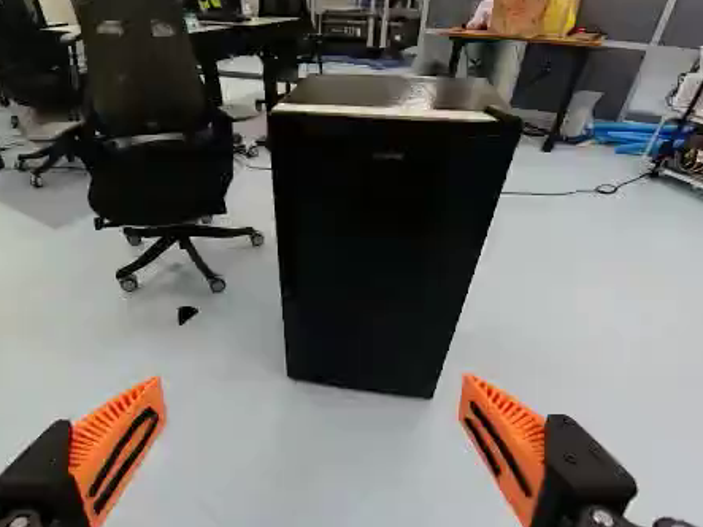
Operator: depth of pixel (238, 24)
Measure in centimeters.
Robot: Approximately 223 cm
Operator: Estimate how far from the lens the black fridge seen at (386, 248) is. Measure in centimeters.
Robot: Approximately 86 cm
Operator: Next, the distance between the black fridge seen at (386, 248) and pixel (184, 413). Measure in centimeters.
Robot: Approximately 76 cm
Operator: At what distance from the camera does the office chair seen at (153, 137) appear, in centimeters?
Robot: Approximately 145 cm
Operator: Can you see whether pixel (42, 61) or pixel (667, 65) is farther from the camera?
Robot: Pixel (667, 65)
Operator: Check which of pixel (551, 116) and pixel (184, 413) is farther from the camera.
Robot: Pixel (551, 116)
